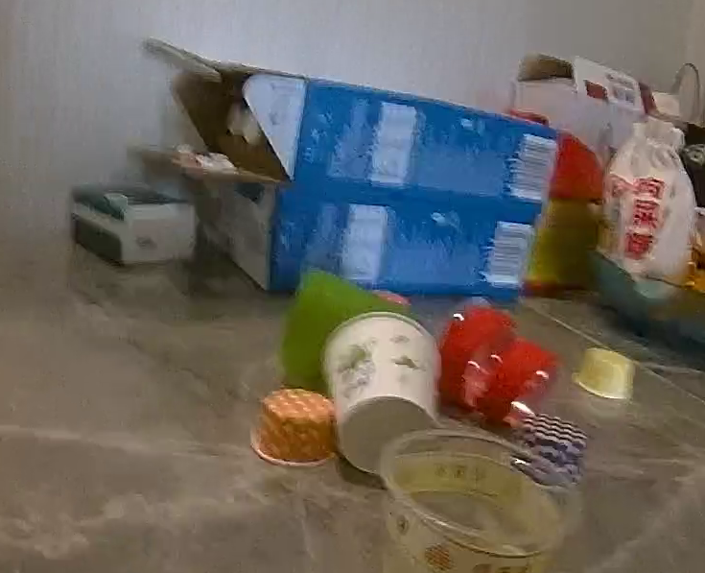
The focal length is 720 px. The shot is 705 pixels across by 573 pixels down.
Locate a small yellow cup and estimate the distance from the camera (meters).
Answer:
(606,371), 0.542 meters

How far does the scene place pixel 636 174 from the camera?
72.7cm

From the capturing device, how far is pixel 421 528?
0.220 meters

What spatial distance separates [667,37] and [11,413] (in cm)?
120.4

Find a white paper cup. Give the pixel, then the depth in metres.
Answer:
(383, 381), 0.366 metres

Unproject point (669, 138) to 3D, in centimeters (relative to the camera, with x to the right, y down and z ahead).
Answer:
(34.3, -17.8, 73.2)

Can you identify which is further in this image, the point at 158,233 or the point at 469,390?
the point at 158,233

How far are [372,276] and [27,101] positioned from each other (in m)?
0.435

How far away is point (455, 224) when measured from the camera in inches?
28.73

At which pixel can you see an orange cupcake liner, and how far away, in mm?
(289, 426), 368 mm

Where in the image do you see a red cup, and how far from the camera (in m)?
(483, 353), 0.445 m

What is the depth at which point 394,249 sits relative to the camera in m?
0.709

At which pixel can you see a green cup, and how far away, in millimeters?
[318, 325], 460 millimeters

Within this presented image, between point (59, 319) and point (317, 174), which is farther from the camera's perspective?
point (317, 174)

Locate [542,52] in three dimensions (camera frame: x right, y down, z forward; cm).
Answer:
(28.3, -37.2, 104.2)

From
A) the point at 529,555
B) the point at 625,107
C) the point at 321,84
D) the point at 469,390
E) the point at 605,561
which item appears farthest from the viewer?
the point at 625,107

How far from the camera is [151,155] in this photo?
0.799 m

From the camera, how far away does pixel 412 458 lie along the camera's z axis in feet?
0.830

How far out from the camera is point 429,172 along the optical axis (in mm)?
695

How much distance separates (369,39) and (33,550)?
0.790m

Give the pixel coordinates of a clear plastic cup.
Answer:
[464, 549]

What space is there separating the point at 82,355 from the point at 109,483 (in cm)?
17.2

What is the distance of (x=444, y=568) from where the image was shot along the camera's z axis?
221 mm
